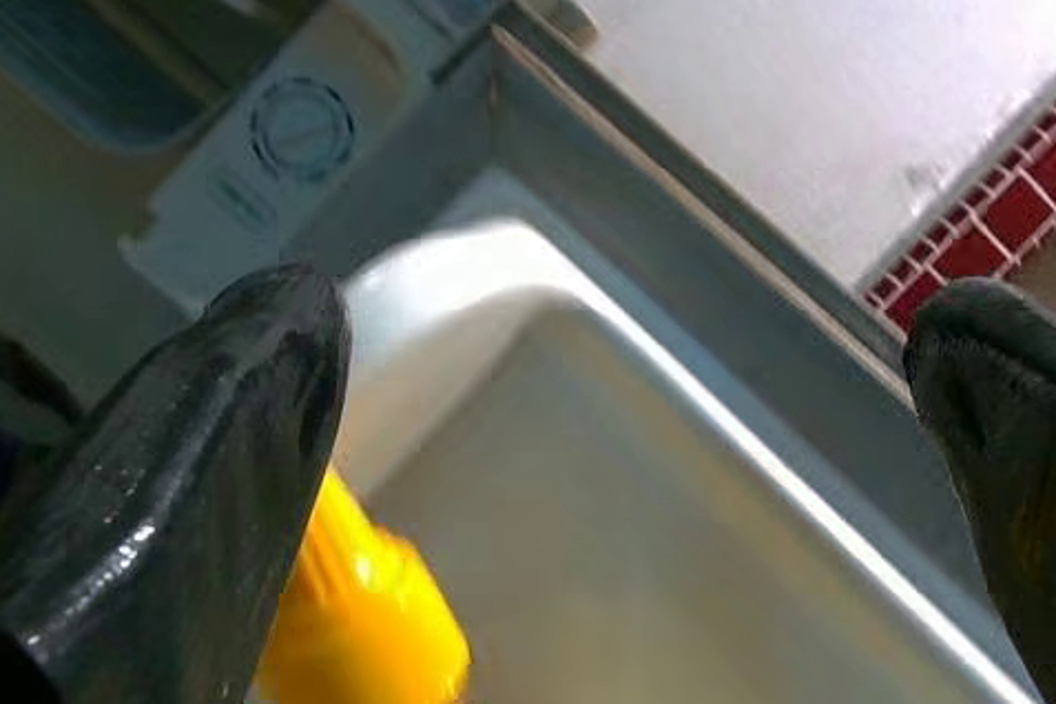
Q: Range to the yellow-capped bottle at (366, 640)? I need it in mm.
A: About 122 mm from the camera.
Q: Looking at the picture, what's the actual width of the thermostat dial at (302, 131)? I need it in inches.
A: Approximately 1.7 in.
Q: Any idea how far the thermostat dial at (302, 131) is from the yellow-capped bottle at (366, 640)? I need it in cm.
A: approx 26.8 cm
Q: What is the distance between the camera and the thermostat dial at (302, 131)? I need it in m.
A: I'd say 0.356 m.
